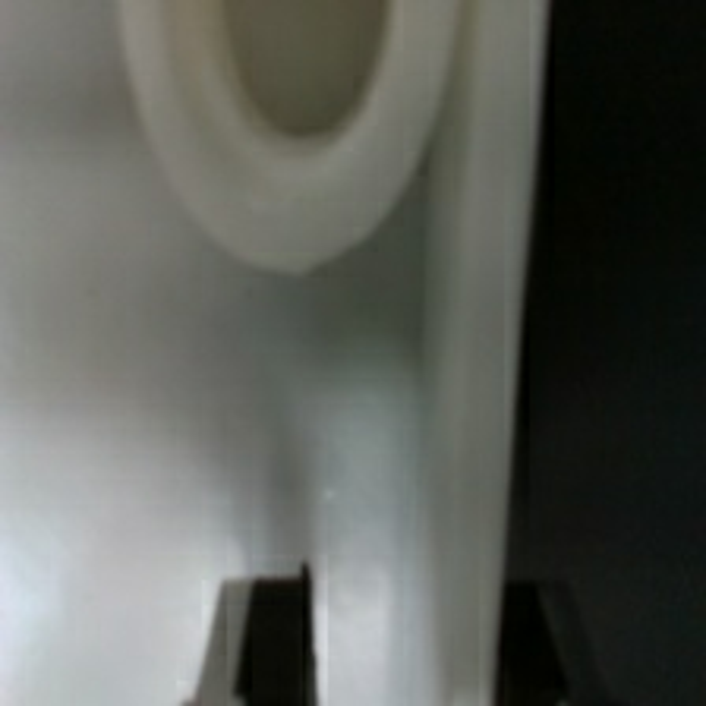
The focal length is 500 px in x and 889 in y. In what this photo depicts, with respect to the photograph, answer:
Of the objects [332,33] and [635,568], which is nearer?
[332,33]

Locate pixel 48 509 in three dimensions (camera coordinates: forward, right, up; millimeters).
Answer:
(95, -59, -17)

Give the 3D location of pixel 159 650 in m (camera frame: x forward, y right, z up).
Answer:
(0.102, -0.041, -0.035)

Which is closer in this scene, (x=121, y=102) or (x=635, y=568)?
(x=121, y=102)

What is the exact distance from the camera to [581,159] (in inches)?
3.58

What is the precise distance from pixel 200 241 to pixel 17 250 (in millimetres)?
31

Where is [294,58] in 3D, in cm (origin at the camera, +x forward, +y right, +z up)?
(8.5, -1.1, 2.8)

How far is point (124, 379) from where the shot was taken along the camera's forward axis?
0.301 ft

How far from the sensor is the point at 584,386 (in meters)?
0.099

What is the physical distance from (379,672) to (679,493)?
0.066 m

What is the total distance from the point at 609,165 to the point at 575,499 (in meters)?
0.038

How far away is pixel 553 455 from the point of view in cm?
10.0

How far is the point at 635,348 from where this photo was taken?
9.8 cm

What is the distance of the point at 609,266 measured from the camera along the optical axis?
0.095 meters

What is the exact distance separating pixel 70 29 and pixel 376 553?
0.249ft

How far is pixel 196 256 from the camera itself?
0.089 m

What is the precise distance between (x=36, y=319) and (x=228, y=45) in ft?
0.145

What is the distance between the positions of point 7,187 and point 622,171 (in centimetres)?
10.8

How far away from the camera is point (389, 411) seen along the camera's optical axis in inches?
3.80

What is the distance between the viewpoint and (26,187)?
85 mm
